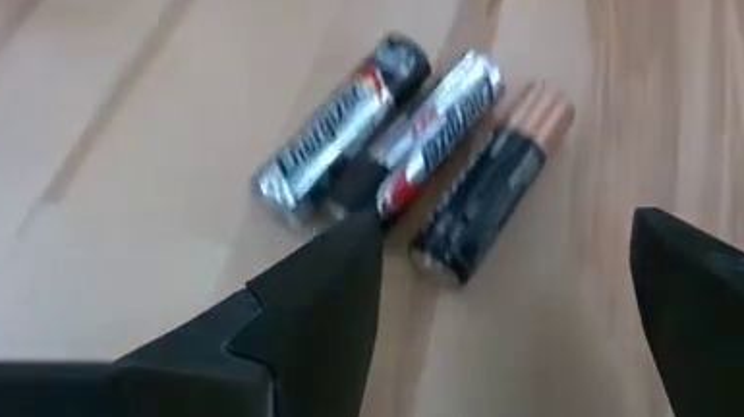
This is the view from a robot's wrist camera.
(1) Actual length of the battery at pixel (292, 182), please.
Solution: approx. 1.9 inches
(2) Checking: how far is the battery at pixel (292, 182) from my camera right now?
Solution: approx. 4.9 inches
